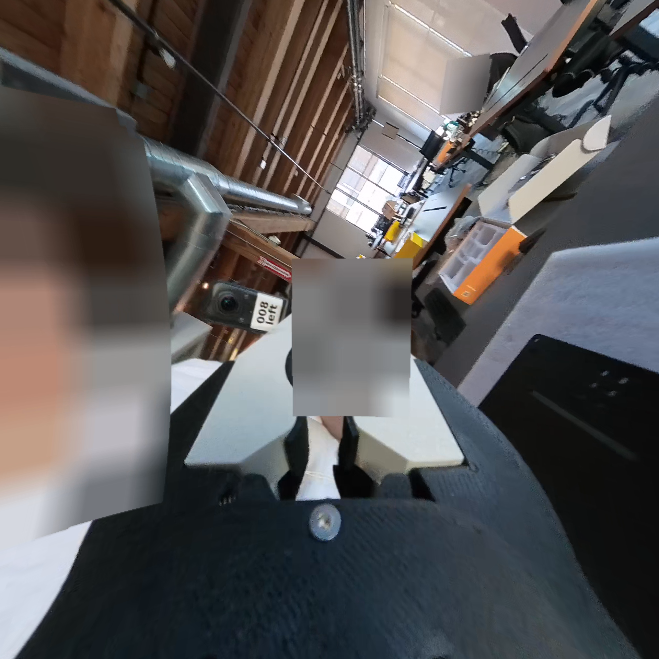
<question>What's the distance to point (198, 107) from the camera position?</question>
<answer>2.71 m.</answer>
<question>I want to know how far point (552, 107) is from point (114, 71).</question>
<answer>4.32 m.</answer>
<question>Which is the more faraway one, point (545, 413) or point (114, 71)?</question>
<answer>Point (114, 71).</answer>
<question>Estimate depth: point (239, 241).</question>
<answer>3.37 m.</answer>
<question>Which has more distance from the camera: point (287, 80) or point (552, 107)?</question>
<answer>Point (287, 80).</answer>
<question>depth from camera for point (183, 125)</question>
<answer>2.78 m.</answer>
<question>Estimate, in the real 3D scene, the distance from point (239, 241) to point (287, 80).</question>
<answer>2.67 m.</answer>
